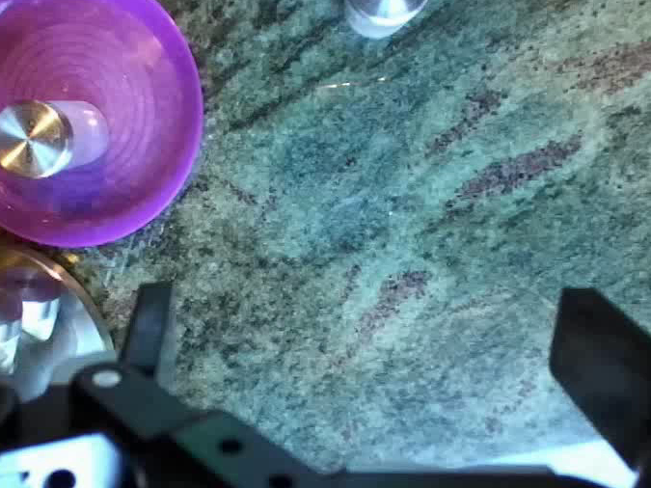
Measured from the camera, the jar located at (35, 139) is 38.2 cm away.
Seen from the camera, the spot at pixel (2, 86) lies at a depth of 46.3 cm.
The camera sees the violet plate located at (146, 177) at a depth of 47.3 cm.
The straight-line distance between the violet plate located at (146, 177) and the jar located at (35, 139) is 10.1 cm.
